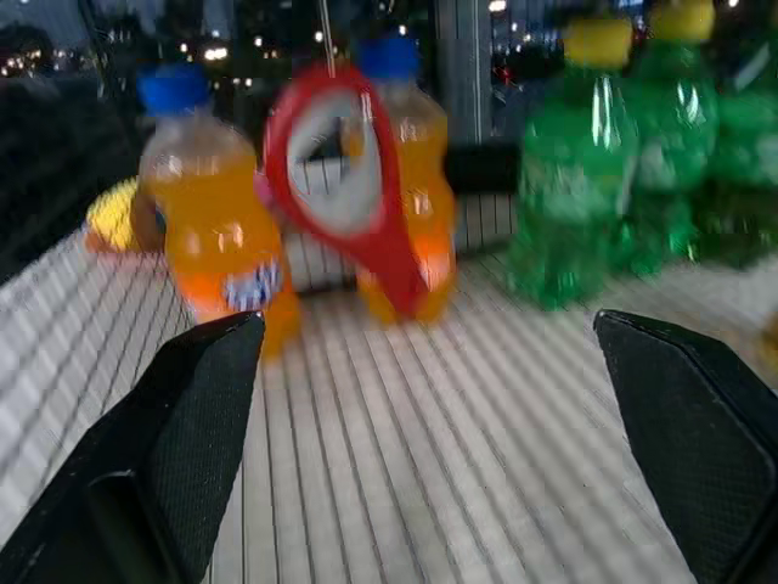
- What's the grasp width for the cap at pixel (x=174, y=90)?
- 0.8in.
